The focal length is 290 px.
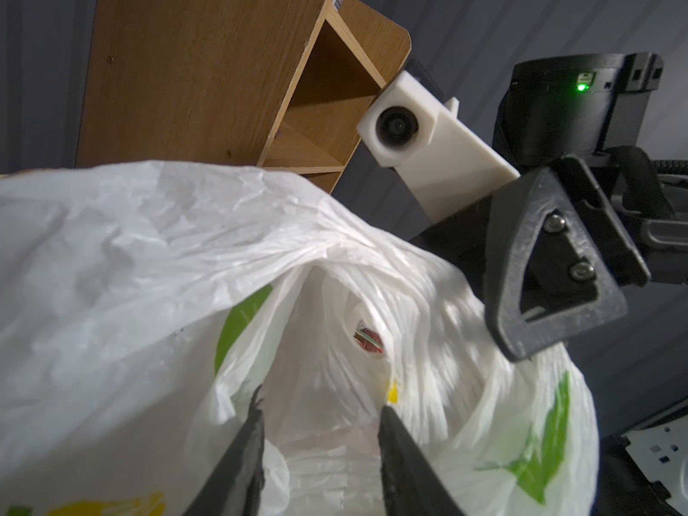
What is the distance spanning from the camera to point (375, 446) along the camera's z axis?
118 mm

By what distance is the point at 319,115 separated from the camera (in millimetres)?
574

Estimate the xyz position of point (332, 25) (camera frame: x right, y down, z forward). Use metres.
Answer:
(-0.012, -0.203, 0.271)

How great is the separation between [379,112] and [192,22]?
26.8 centimetres

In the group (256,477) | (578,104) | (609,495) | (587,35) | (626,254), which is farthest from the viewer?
(587,35)

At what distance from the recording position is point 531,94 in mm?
187

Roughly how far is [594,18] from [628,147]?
1.501ft

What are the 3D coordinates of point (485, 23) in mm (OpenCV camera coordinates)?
(238, -372, 514)

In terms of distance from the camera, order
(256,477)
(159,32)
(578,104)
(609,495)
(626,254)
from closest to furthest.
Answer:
(256,477) < (626,254) < (578,104) < (159,32) < (609,495)

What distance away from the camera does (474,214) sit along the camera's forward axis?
0.500ft

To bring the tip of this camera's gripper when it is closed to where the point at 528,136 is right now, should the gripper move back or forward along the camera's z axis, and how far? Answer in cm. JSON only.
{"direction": "forward", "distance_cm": 9.8}

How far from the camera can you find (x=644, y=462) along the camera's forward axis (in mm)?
324

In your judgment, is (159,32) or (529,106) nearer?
(529,106)

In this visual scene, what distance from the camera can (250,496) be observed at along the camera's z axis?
74 mm

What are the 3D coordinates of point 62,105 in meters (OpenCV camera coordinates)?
(-0.353, -0.178, 0.333)

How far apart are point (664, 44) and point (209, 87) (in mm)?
646

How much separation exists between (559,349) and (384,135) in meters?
0.12

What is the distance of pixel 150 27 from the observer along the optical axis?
29.8 centimetres

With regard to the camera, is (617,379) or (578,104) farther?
(617,379)

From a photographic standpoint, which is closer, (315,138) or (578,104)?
(578,104)

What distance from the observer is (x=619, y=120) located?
7.22 inches

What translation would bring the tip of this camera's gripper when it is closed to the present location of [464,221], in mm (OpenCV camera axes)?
(70, -69, 62)

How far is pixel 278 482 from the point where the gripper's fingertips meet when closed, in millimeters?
27

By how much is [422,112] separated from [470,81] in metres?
0.50

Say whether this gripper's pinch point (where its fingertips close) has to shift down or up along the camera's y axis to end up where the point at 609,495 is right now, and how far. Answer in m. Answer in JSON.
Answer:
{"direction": "down", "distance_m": 0.185}

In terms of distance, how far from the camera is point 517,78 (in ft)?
0.64

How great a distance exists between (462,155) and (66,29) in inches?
17.40
